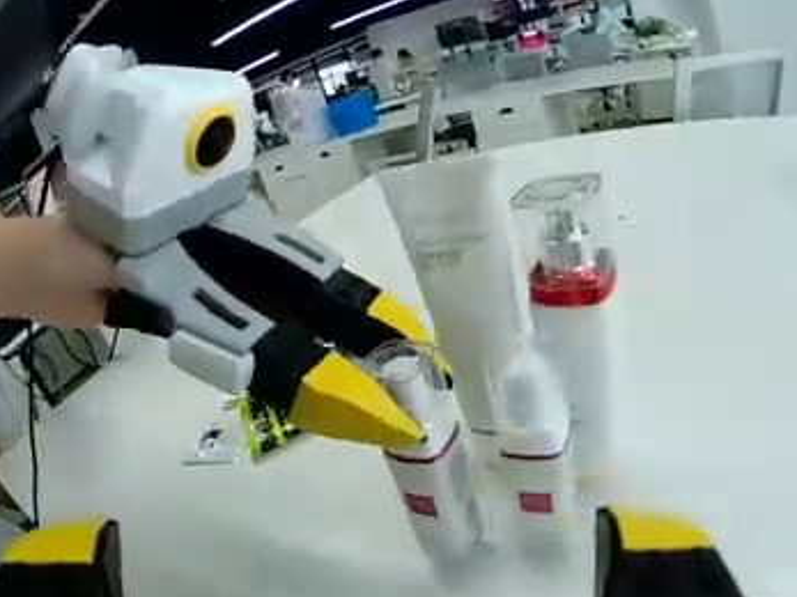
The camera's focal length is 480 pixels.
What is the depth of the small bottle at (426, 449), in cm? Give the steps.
Physical size ~ 3.3 cm
Endpoints: (386, 460), (464, 440)
Size in the image = sqrt((464 - 386)**2 + (460 - 440)**2) = 81 px
Distance from the camera = focal length * physical size / size in the image = 480 * 3.3 / 81 = 19.6 cm
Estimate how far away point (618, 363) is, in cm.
31.7
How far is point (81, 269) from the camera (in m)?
0.18
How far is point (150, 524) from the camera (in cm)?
33.4
